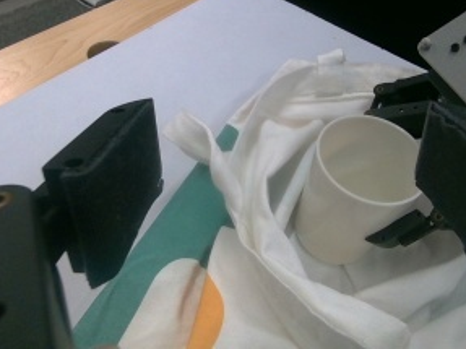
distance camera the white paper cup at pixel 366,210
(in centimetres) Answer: 21.3 centimetres
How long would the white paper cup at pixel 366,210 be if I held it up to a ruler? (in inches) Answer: 4.5 inches
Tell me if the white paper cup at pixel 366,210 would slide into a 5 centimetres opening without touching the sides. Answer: no
